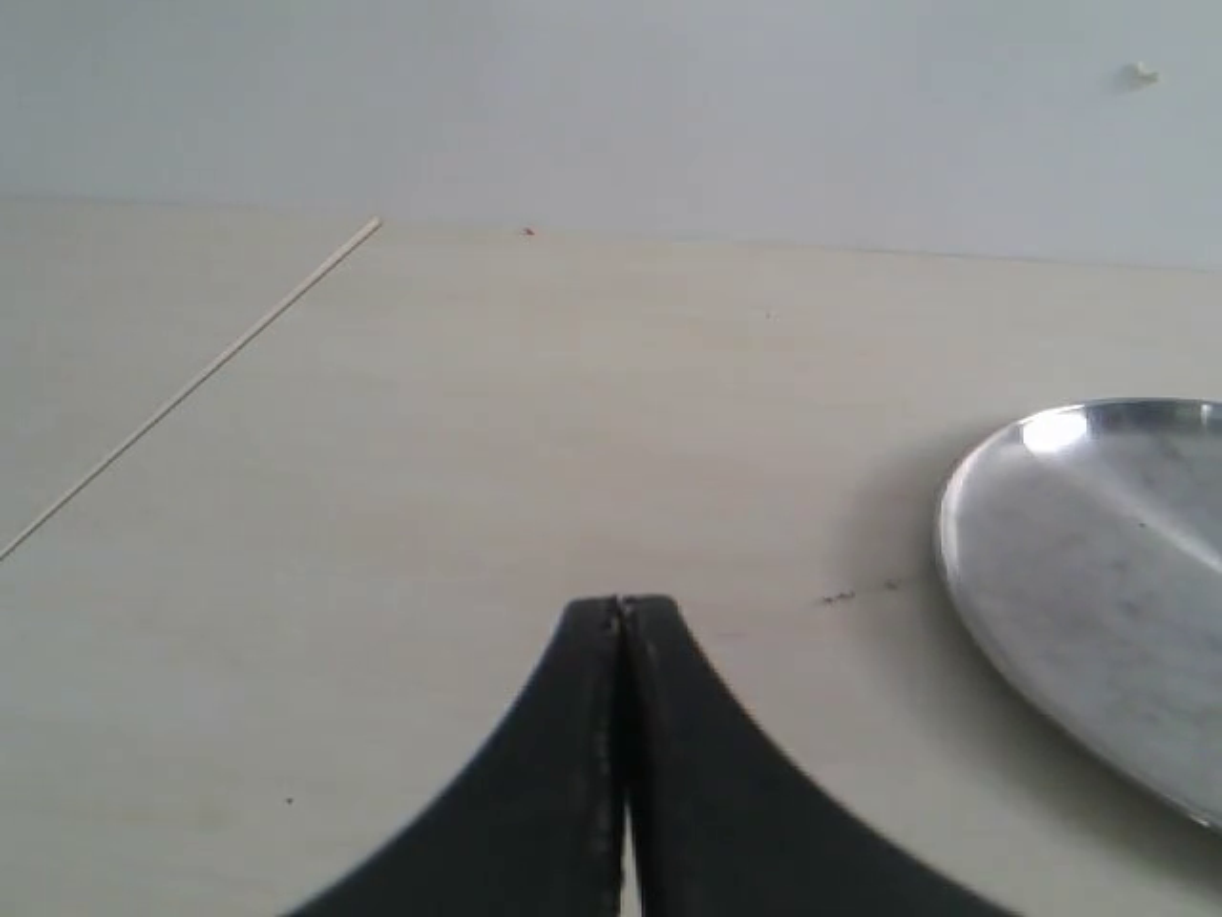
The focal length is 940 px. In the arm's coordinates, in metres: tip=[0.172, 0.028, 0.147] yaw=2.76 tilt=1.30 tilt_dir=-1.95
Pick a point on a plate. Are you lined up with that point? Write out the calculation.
Plate: at (1079, 520)
Where the gripper would land, going straight down: below the image
Gap right in the image ≈ 0.203 m
Gap up in the image ≈ 0.226 m
Image right, in the arm's axes = (cos(yaw), sin(yaw)) = (cos(2.76), sin(2.76)) = (-0.928, 0.372)
Image up, in the arm's axes = (-sin(yaw), cos(yaw)) = (-0.372, -0.928)
Move = gap right * image right + gap up * image up = 0.203 * (-0.928, 0.372) + 0.226 * (-0.372, -0.928) = (-0.272, -0.134) m
Goal = tip + move = (0.172, 0.028) + (-0.272, -0.134) = (-0.100, -0.106) m
Length of the move = sqrt((-0.272)^2 + (-0.134)^2) = 0.303 m
Lined up (within 0.02 m)? 0.303 >= 0.02, so no
